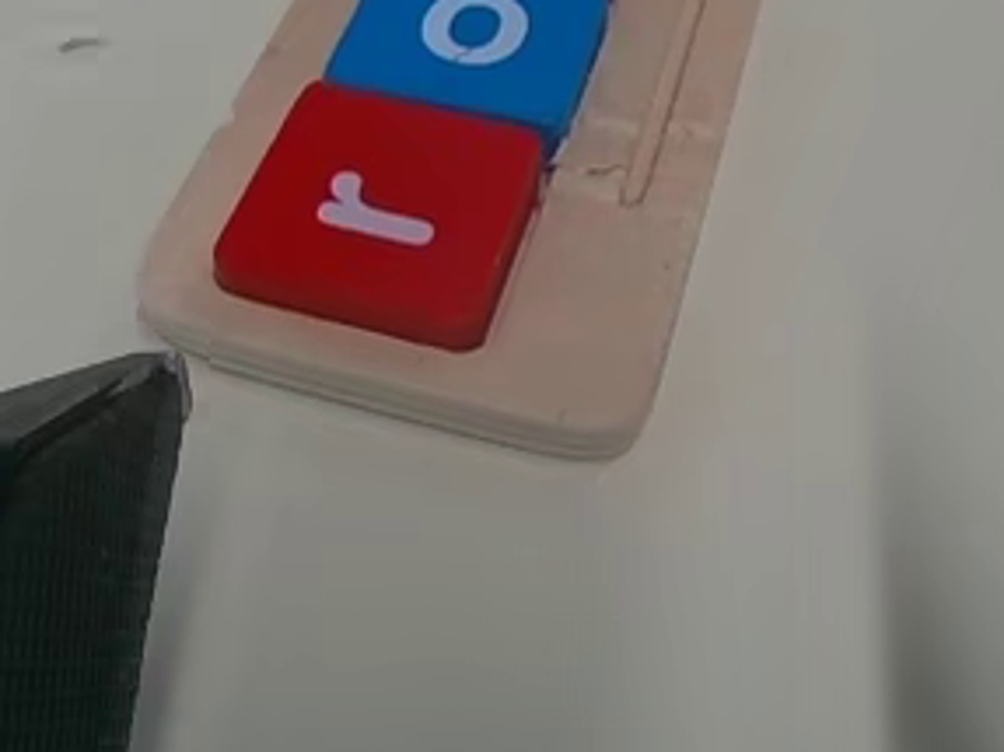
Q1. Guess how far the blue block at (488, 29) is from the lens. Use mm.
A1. around 181 mm

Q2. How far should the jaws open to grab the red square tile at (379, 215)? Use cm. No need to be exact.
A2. around 3 cm

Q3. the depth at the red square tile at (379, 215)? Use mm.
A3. around 159 mm

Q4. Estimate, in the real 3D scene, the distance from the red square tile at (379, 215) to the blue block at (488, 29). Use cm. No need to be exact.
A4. around 4 cm

